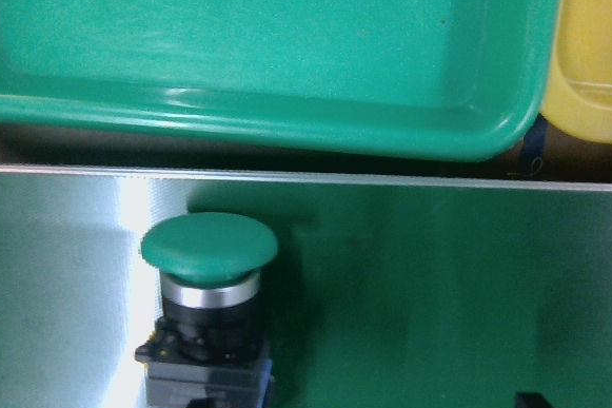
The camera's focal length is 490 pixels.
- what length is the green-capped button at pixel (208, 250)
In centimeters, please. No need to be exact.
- Best guess, 4 cm.
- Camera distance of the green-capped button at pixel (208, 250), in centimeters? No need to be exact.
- Roughly 14 cm from the viewpoint.
